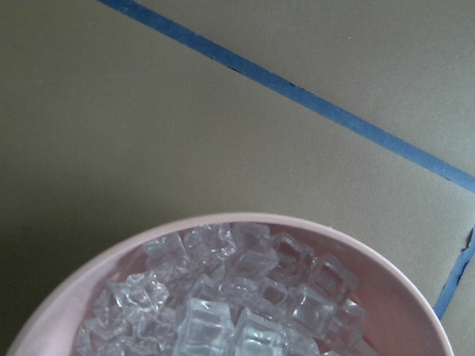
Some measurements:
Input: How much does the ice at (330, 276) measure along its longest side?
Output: 1.0 inches.
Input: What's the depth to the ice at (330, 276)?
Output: 7.4 inches.
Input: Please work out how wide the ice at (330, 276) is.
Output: 0.7 inches.
